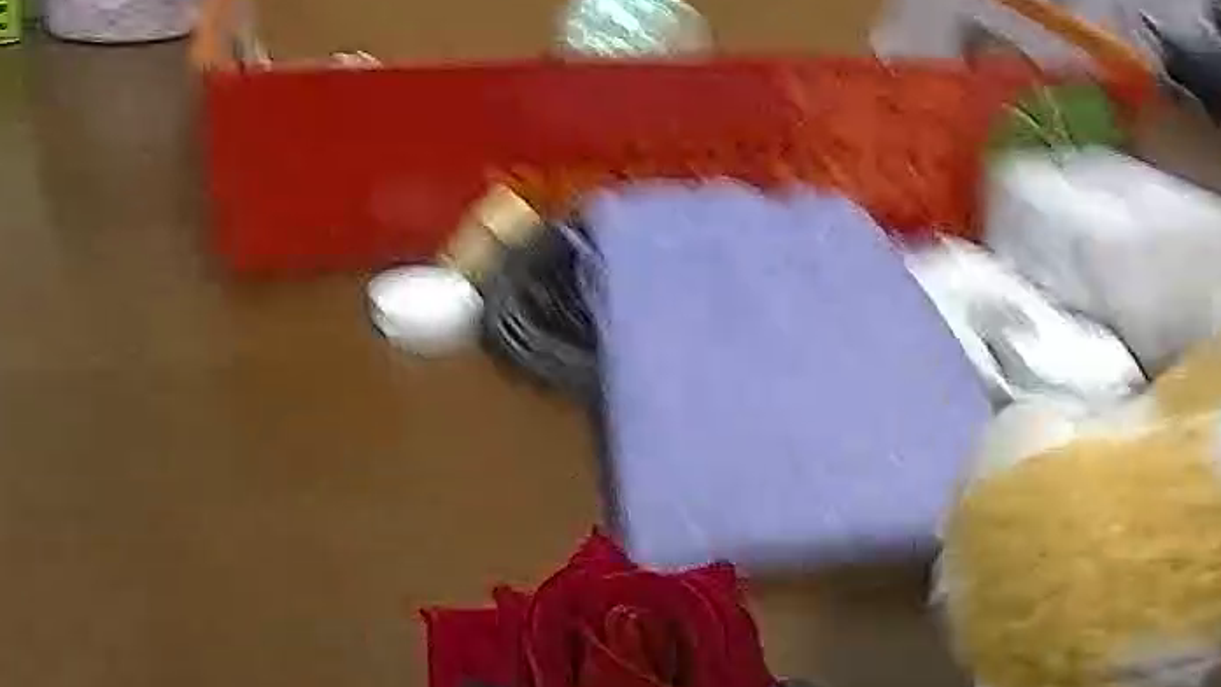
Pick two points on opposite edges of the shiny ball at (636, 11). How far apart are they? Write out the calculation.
Real span ≈ 5.5 cm
Endpoints: (563, 11), (698, 11)
Span in pixels = 698 - 563 = 135 px
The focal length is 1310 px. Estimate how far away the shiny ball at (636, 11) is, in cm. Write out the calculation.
Depth = focal length × real span / span in pixels = 1310 × 5.5 / 135 = 53.4 cm
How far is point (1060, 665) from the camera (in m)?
0.201
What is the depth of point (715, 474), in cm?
30.3
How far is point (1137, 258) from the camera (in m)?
0.379
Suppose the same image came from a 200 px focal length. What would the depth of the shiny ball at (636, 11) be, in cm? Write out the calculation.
Depth = focal length × real span / span in pixels = 200 × 5.5 / 135 = 8.1 cm
